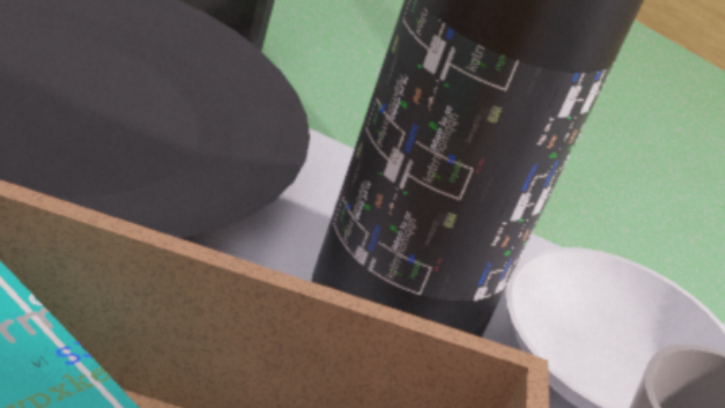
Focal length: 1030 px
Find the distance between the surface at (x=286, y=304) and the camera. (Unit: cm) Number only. 36.5
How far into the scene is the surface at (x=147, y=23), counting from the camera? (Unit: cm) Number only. 62.3
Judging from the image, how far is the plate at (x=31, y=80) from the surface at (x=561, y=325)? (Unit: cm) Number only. 30.3
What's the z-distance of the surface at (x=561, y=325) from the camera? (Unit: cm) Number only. 51.2
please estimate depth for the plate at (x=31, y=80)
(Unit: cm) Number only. 55.4
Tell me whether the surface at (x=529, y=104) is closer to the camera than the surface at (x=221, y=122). Yes.
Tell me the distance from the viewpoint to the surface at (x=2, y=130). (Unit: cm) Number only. 51.1
